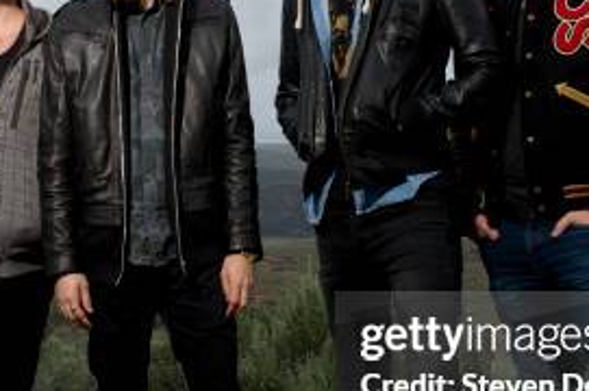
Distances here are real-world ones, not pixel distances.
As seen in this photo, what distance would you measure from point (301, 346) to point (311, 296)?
15.0 inches

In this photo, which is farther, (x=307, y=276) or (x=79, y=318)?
(x=307, y=276)

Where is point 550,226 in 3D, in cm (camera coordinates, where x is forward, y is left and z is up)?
(356, -85, -11)

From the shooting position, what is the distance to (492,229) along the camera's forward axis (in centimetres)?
371

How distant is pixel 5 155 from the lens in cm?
366

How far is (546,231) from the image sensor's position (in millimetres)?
3562

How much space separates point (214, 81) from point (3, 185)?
2.76ft

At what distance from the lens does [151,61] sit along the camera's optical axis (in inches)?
140

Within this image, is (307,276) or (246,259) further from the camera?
(307,276)

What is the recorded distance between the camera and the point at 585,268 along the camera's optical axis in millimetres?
3474

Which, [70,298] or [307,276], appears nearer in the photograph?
[70,298]

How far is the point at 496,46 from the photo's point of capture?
3.47 metres

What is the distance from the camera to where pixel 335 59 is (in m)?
3.62

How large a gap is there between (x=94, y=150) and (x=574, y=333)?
173 centimetres

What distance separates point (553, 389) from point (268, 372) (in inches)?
141

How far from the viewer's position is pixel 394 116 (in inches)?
134

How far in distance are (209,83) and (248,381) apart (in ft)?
12.9

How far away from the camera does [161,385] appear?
7.53 m

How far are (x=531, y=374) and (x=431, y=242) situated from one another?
2.48 feet

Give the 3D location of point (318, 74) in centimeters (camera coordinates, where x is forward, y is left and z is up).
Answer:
(361, -8, 42)
